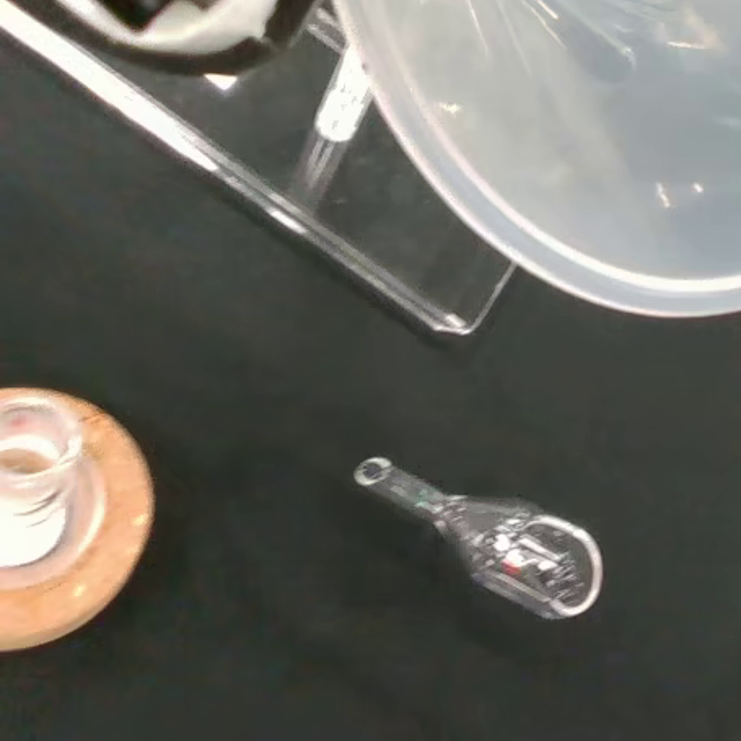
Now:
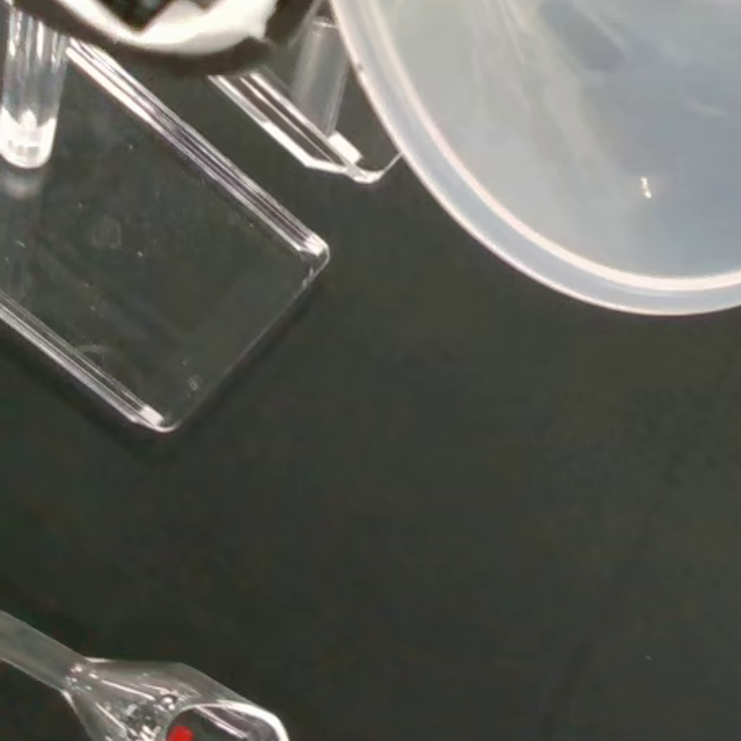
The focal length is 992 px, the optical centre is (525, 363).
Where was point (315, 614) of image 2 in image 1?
[592, 468]
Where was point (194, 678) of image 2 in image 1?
[527, 505]
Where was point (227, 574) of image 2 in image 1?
[526, 438]
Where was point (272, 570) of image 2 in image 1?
[557, 435]
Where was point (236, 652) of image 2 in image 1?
[543, 495]
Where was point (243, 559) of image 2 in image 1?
[535, 427]
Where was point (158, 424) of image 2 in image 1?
[461, 327]
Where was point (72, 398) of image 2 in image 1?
[399, 311]
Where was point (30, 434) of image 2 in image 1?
[376, 338]
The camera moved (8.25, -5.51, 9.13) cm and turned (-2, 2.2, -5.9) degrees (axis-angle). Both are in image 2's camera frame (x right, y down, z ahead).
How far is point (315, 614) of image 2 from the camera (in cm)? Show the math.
Same point in image 1: (592, 468)
Lens distortion: small
With the camera's turn undone = (592, 468) rotated by (2, -2.2, 5.9) degrees = (544, 437)
Parallax in x = 544 − 315 = 229 px
Pixels from centre = 544 − 525 = 19 px
Depth = (focal length × move right − pixels from centre × move ahead) / parallax = (992 × 8.25 − 19 × 9.13) / 229 = (8184 − 173.47) / 229 = 8010.53 / 229 = 35.0 cm
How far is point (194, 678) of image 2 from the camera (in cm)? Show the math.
Same point in image 1: (527, 505)
Lens distortion: small
With the camera's turn undone = (527, 505) rotated by (2, -2.2, 5.9) degrees = (476, 467)
Parallax in x = 476 − 194 = 282 px
Pixels from centre = 476 − 525 = -49 px
Depth = (focal length × move right − pixels from centre × move ahead) / parallax = (992 × 8.25 − (-49) × 9.13) / 282 = (8184 − (-447.37)) / 282 = 8631.37 / 282 = 30.6 cm
